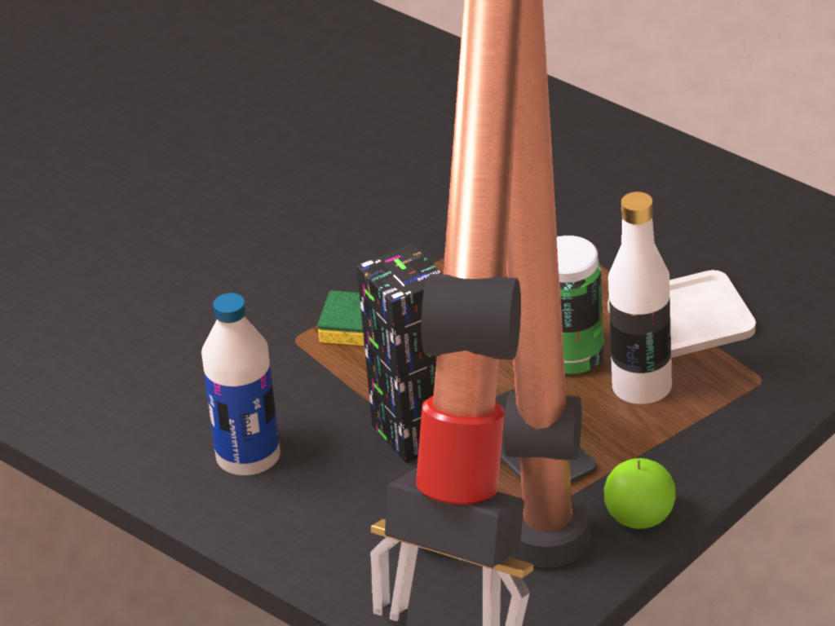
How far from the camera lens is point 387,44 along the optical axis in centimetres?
384.4

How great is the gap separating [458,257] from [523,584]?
0.251 metres

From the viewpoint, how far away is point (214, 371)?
319.2 cm

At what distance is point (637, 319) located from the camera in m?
3.245

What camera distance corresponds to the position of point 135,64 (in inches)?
151.34

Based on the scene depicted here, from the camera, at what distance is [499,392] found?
131.51 inches

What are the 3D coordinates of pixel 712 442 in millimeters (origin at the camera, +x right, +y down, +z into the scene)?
(290, 127, 3260)

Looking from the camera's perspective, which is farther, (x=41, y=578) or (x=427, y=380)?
(x=41, y=578)

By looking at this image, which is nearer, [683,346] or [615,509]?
[615,509]

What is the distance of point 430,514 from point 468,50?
357 mm

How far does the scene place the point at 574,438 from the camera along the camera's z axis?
3.044 metres

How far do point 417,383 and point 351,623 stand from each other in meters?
0.260

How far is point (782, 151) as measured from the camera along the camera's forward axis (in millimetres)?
4857

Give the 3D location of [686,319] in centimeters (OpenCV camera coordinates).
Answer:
(27.7, 0.7, 340.7)

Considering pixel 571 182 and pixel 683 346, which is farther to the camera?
pixel 571 182

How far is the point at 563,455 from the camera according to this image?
10.010ft

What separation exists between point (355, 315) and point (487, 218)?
0.981 metres
